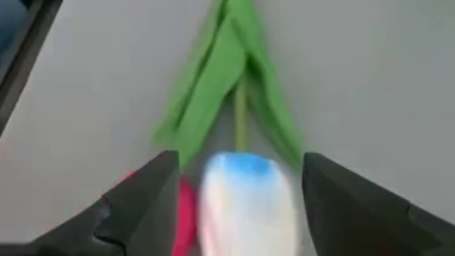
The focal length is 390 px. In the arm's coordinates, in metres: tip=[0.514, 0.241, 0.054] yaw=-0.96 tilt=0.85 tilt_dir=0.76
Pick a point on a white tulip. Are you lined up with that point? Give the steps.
White tulip: pixel (244, 219)
Going straight down, the gripper lands at: (253, 191)
Error right in the picture ~ -0.003 m
Error up in the picture ~ -0.010 m
Picture right, in the arm's axes = (cos(yaw), sin(yaw)) = (cos(-0.96), sin(-0.96)) = (0.574, -0.819)
Picture up, in the arm's axes = (-sin(yaw), cos(yaw)) = (0.819, 0.574)
Move = error right * picture right + error up * picture up = -0.003 * (0.574, -0.819) + (-0.010) * (0.819, 0.574) = (-0.010, -0.003) m
Goal = tip + move = (0.514, 0.241) + (-0.010, -0.003) = (0.504, 0.238) m
Length of the move = sqrt((-0.010)**2 + (-0.003)**2) = 0.010 m
Lined up (within 0.02 m)? 0.010 < 0.02, so yes
